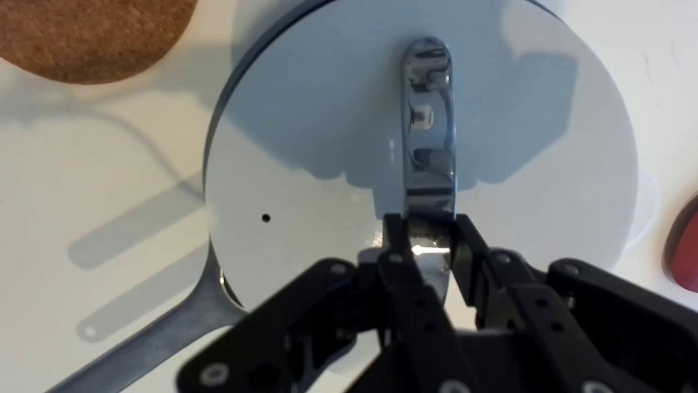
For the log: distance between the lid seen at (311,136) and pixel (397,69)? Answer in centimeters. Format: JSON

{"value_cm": 4.7}

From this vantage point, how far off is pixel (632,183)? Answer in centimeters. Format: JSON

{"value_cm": 18.9}

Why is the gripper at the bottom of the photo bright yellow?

The gripper isn't yellow; it is black.

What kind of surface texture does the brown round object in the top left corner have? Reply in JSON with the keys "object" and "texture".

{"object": "brown round object", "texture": "speckled, cork-like"}

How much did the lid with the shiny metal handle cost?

The photo gives no way to tell what the lid cost.

